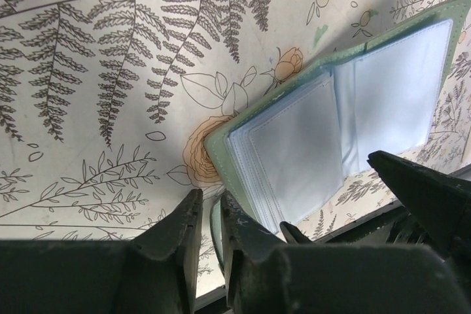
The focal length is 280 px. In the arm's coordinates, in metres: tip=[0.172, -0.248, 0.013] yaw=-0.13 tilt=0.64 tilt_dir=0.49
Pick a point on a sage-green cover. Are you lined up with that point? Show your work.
Sage-green cover: pixel (429, 19)
Spot straight below the gripper: (205, 190)
Error right in the picture ≈ 0.117 m
Error up in the picture ≈ 0.082 m
Picture right, in the arm's axes = (cos(yaw), sin(yaw)) = (cos(-0.13), sin(-0.13)) = (0.992, -0.130)
Picture up, in the arm's axes = (-sin(yaw), cos(yaw)) = (0.130, 0.992)
Move = error right × picture right + error up × picture up = 0.117 × (0.992, -0.130) + 0.082 × (0.130, 0.992) = (0.127, 0.066) m
New position = tip + move = (0.172, -0.248) + (0.127, 0.066) = (0.299, -0.182) m
Distance to move = √(0.127² + 0.066²) = 0.143 m
Lined up (within 0.02 m)? 0.143 ≥ 0.02, so no
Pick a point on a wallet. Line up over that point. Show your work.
Wallet: pixel (350, 110)
Spot straight below the gripper: (205, 190)
Error right in the picture ≈ 0.090 m
Error up in the picture ≈ 0.034 m
Picture right, in the arm's axes = (cos(yaw), sin(yaw)) = (cos(-0.13), sin(-0.13)) = (0.992, -0.130)
Picture up, in the arm's axes = (-sin(yaw), cos(yaw)) = (0.130, 0.992)
Move = error right × picture right + error up × picture up = 0.090 × (0.992, -0.130) + 0.034 × (0.130, 0.992) = (0.094, 0.022) m
New position = tip + move = (0.172, -0.248) + (0.094, 0.022) = (0.266, -0.226) m
Distance to move = √(0.094² + 0.022²) = 0.097 m
Lined up before moving (within 0.02 m)? 0.097 ≥ 0.02, so no
